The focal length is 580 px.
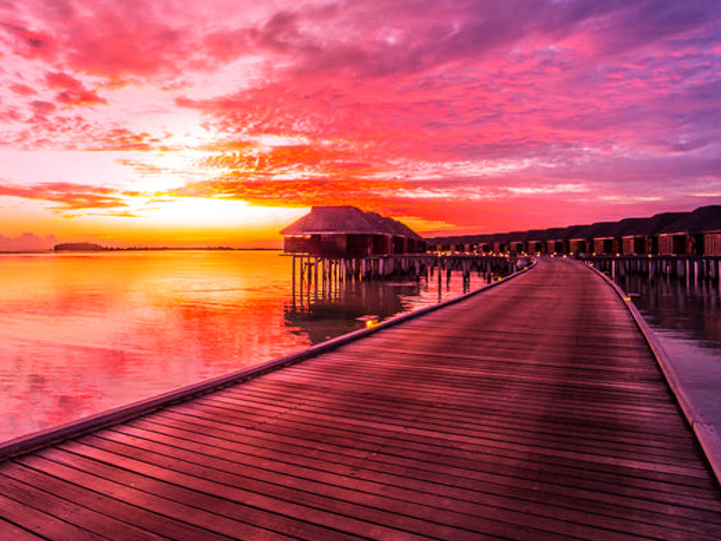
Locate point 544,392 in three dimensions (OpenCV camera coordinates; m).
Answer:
(2.28, 1.57, 8.28)

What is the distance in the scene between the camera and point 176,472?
479 centimetres

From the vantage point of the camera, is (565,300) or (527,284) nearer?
(565,300)

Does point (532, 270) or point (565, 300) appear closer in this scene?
point (565, 300)

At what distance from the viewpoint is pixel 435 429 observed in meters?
6.38

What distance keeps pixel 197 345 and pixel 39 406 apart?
858 centimetres

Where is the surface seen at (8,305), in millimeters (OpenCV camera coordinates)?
(-21626, 2251, 32552)

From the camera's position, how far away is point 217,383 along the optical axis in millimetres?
7510

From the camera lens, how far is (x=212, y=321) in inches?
1089

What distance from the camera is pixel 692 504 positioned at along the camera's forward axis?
16.0ft

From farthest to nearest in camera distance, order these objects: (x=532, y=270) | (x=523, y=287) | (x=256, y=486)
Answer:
(x=532, y=270)
(x=523, y=287)
(x=256, y=486)

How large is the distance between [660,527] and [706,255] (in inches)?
2032

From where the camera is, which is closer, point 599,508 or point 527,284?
point 599,508

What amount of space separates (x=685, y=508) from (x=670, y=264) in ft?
221

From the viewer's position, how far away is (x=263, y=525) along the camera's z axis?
13.1 ft

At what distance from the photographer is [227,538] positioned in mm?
3783

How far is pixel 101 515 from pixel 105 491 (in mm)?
393

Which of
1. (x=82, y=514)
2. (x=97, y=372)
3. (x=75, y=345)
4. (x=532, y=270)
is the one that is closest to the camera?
(x=82, y=514)

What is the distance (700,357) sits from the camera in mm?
19853

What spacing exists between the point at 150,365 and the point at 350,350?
8.82 m

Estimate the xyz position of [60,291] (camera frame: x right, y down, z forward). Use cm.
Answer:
(-2482, 185, 4435)

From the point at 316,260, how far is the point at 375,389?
155 feet

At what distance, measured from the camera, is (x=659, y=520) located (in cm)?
455
